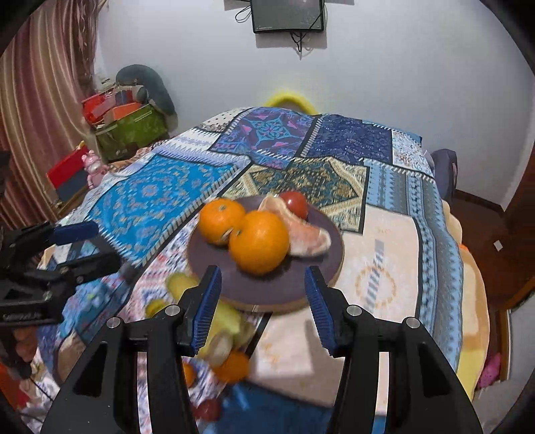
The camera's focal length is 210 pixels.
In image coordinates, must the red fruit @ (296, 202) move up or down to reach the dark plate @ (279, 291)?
Down.
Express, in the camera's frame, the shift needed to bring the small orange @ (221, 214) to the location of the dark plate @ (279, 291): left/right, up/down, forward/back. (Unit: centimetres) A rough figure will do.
7 cm to the right, 8 cm down, 4 cm back.
